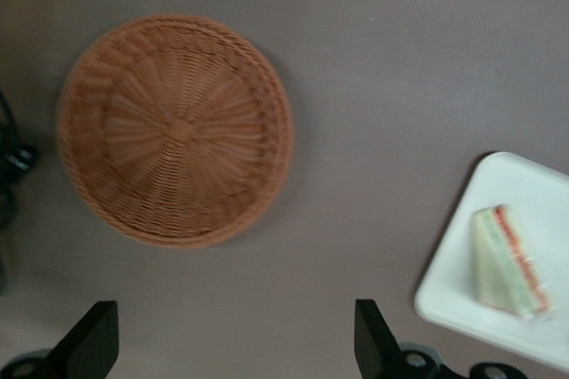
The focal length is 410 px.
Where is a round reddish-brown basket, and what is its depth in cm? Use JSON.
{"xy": [176, 126], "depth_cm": 55.0}
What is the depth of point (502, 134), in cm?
56.9
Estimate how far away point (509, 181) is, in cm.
57.7
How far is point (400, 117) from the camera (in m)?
0.564
